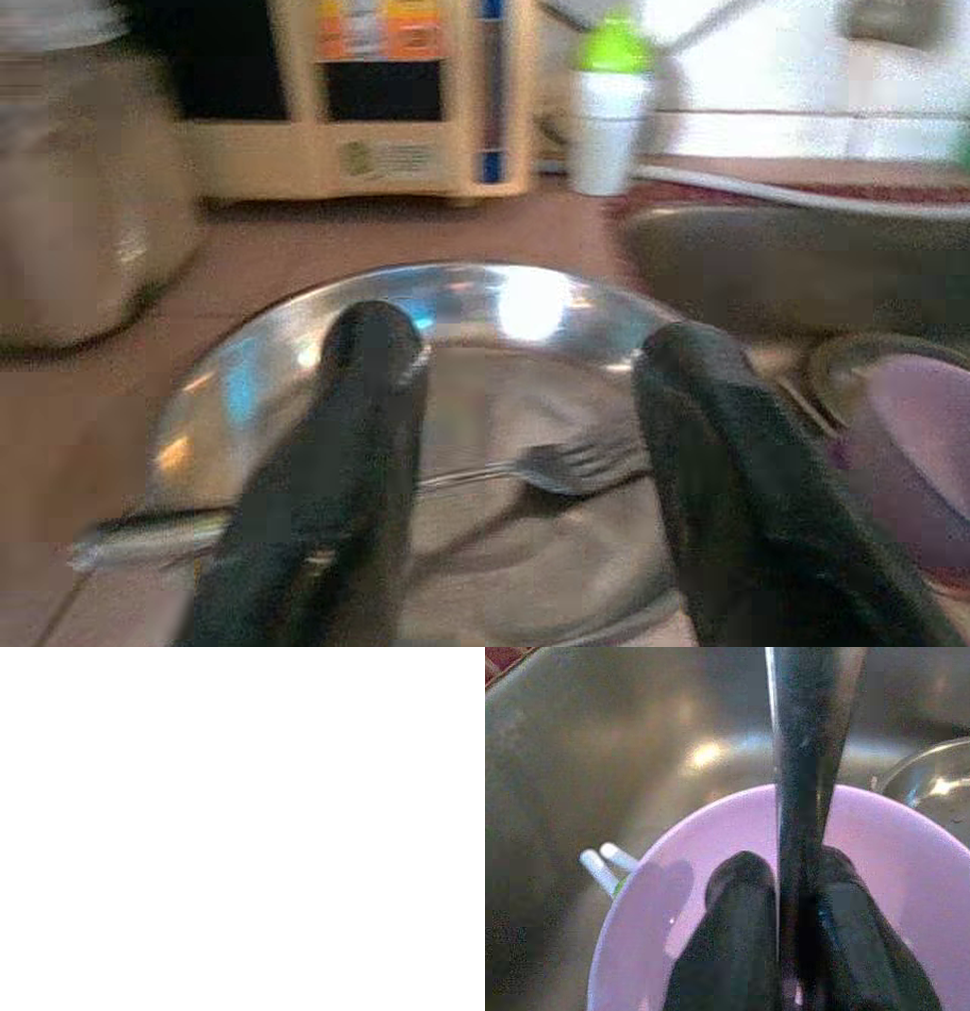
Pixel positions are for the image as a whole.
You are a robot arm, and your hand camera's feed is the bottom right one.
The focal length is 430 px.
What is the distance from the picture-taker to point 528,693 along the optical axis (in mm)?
224

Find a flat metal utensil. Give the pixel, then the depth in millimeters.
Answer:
[817, 681], 61 millimeters

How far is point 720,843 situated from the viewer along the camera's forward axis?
147mm

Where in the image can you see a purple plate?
(908, 938)

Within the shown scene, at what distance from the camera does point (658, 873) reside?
14.1 centimetres

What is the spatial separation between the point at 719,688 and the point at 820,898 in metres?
0.244

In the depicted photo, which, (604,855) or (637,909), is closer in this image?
(637,909)

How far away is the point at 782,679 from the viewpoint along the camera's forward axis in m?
0.062

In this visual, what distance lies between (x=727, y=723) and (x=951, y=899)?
0.214 metres

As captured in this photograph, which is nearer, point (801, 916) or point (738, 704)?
point (801, 916)

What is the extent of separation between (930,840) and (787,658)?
0.093 m

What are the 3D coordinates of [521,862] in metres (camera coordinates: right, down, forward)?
(-0.107, 0.018, 0.229)

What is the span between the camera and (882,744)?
291mm

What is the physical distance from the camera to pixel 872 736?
290 millimetres

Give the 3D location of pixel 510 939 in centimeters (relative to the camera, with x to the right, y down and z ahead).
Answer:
(-11.0, 5.6, 22.2)

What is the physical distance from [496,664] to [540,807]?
0.072m

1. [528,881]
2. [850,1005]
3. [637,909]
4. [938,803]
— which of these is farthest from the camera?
[938,803]

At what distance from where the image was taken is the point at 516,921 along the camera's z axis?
225 mm

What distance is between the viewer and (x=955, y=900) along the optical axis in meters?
0.127
